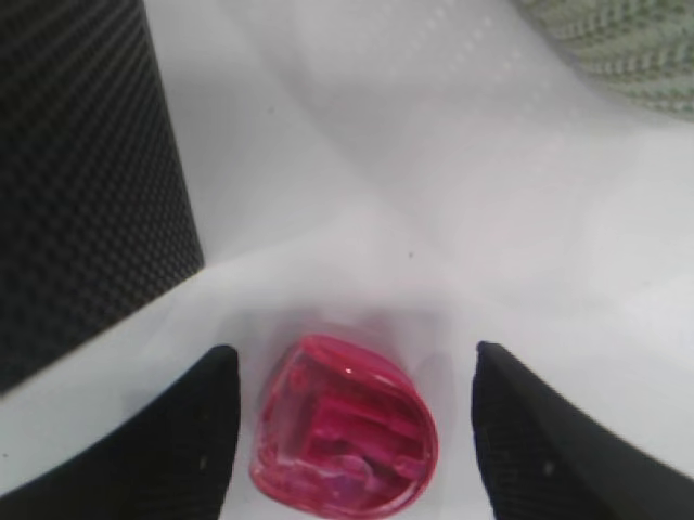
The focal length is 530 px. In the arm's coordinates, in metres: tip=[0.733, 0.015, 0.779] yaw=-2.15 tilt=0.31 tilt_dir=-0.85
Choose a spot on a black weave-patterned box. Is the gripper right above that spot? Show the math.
Black weave-patterned box: pixel (87, 173)
Going straight down, the gripper lands at: (357, 383)
Error right in the picture: about -0.040 m
Error up in the picture: about 0.043 m
Picture right, in the arm's axes = (cos(yaw), sin(yaw)) = (cos(-2.15), sin(-2.15)) = (-0.547, -0.837)
Picture up, in the arm's axes = (-sin(yaw), cos(yaw)) = (0.837, -0.547)
Move = error right * picture right + error up * picture up = -0.040 * (-0.547, -0.837) + 0.043 * (0.837, -0.547) = (0.058, 0.010) m
Goal = tip + move = (0.733, 0.015) + (0.058, 0.010) = (0.791, 0.025) m
Distance to move = sqrt(0.058^2 + 0.010^2) = 0.059 m
Lined up (within 0.02 m)? 0.059 >= 0.02, so no
